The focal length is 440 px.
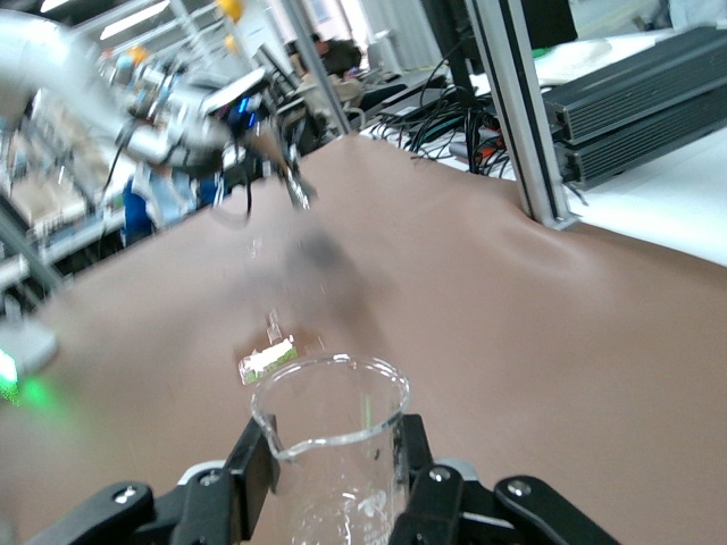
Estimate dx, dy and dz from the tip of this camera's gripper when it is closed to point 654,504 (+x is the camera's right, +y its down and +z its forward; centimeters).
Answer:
(18.8, 8.2, 10.4)

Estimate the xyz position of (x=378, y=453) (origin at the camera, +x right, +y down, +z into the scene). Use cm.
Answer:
(0.4, 5.5, 13.5)

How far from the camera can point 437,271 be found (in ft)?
1.925

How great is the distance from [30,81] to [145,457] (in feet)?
1.731

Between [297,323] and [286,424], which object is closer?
[286,424]

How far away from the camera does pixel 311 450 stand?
13.0 cm

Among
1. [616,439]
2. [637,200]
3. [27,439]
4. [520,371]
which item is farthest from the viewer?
[27,439]

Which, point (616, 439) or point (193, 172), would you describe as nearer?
point (616, 439)

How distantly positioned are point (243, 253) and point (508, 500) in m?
0.946

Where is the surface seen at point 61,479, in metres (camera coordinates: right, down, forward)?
(-0.386, 0.260, 0.552)

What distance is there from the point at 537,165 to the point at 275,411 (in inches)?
18.96

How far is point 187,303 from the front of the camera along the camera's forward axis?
881 millimetres

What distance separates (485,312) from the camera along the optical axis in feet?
1.572

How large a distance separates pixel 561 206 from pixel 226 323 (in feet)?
1.759

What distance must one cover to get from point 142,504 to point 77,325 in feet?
3.850

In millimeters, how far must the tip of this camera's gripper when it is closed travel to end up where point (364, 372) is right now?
25

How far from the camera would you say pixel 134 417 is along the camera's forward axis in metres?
0.604

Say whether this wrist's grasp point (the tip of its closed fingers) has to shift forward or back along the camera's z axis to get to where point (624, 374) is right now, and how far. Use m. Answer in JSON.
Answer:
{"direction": "forward", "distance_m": 0.184}

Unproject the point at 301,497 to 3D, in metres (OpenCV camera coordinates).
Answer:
(-0.020, 0.070, 0.137)

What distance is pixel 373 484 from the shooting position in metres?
0.139

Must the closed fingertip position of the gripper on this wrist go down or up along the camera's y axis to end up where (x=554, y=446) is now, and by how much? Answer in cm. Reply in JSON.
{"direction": "down", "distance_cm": 6.8}

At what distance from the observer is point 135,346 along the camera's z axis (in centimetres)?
80.9

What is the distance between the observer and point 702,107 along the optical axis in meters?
0.589

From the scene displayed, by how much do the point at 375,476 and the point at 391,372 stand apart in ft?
0.122

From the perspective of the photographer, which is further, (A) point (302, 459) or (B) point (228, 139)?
(B) point (228, 139)

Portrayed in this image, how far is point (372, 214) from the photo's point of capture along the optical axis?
86.2cm

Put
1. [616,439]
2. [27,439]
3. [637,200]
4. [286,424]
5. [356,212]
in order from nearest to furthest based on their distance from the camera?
[286,424], [616,439], [637,200], [27,439], [356,212]
